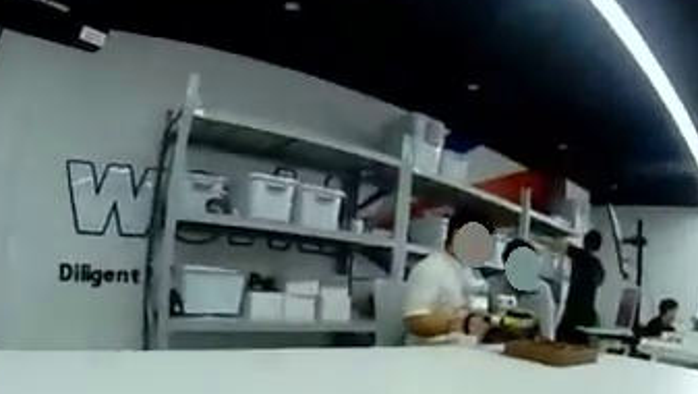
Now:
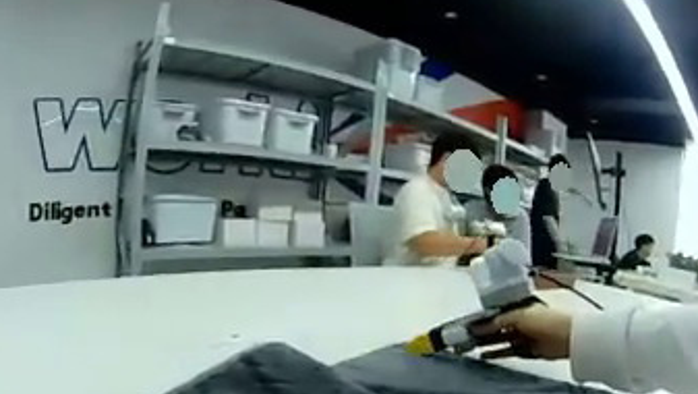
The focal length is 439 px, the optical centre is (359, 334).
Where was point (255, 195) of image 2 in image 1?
[283, 269]
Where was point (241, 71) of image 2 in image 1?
[269, 145]
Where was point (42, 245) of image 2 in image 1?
[71, 307]
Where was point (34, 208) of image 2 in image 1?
[64, 268]
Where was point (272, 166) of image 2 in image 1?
[299, 241]
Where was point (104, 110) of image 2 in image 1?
[135, 177]
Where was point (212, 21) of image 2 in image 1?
[241, 93]
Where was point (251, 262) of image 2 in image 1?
[276, 338]
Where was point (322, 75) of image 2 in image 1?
[348, 151]
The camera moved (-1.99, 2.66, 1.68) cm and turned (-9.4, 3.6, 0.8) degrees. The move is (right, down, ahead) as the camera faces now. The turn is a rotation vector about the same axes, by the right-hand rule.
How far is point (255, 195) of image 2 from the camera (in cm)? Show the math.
Same point in image 1: (283, 269)
Lens distortion: too large to triangulate
Depth ≈ 296.2 cm
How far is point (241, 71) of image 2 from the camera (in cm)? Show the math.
Same point in image 1: (269, 145)
Lens distortion: too large to triangulate
Depth ≈ 229.0 cm
